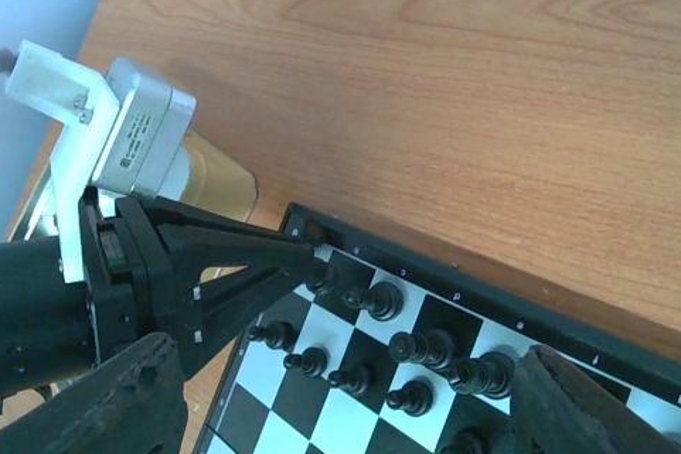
Prompt: Left of the end effector or right of it, where's the black pawn at (412, 399)?
Response: Right.

Prompt: does the tool need to go right to center on the board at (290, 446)
Response: No.

Prompt: Determine the axial distance between the fingertips and the board.
Response: 12 cm.

Prompt: Compute the distance along the gripper's forward axis from the finger tips to the black pawn at (412, 399).
Response: 10 cm.

